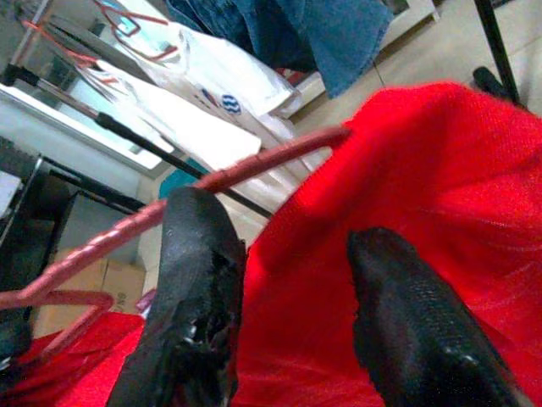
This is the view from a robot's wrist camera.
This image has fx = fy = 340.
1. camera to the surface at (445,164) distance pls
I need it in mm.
113 millimeters
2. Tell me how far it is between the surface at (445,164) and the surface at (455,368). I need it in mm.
76 millimeters
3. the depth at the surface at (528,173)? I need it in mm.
111 millimeters
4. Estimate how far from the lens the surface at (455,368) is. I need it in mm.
55 millimeters
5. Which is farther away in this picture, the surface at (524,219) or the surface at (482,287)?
the surface at (482,287)
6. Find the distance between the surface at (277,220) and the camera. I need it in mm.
104 millimeters
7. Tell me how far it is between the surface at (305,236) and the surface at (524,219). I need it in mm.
80 millimeters
